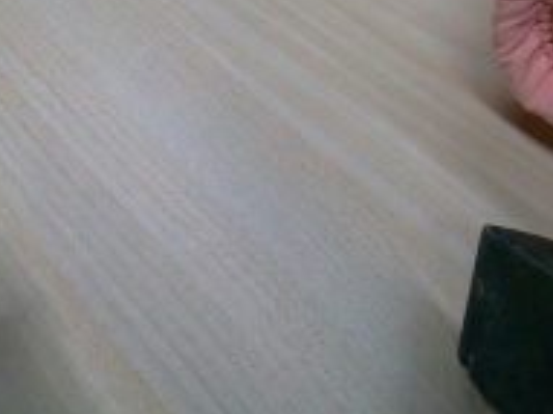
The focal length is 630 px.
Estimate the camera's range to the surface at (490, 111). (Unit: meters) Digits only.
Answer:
0.137
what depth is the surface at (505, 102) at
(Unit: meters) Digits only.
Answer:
0.139
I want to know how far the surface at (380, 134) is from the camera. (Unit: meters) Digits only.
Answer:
0.130
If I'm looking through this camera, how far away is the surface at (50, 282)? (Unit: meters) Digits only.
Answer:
0.102
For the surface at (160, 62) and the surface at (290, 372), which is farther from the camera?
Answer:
surface at (160, 62)
